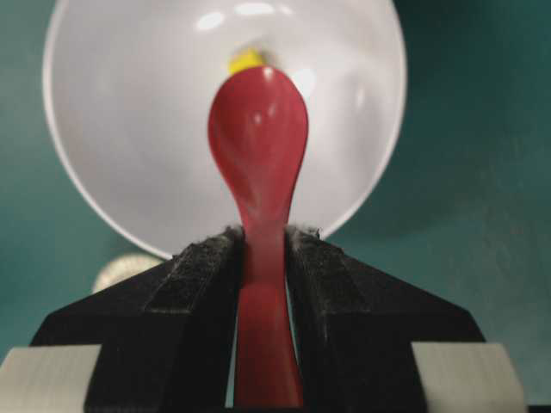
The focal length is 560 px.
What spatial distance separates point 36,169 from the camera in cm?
32.7

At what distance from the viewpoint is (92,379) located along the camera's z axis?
0.074 m

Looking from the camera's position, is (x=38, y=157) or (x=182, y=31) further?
(x=38, y=157)

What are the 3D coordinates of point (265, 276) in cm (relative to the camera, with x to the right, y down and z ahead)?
(-0.2, 1.7, 15.5)

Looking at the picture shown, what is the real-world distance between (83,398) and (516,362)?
0.273m

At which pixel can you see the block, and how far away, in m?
(244,59), 0.254 m

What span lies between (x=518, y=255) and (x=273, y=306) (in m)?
0.172

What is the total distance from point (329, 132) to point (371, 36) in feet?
0.144

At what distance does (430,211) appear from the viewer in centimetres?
27.8

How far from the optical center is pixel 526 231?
269 millimetres

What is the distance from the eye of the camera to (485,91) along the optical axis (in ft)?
0.836

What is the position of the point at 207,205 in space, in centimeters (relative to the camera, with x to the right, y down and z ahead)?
(-2.8, -0.4, 24.6)

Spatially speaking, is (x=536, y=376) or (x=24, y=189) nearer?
(x=536, y=376)

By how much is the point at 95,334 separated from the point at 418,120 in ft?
0.711

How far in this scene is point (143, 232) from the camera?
239 mm

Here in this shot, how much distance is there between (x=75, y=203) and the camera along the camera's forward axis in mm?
328

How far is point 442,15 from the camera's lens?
250 millimetres

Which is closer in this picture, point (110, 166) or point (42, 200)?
point (110, 166)
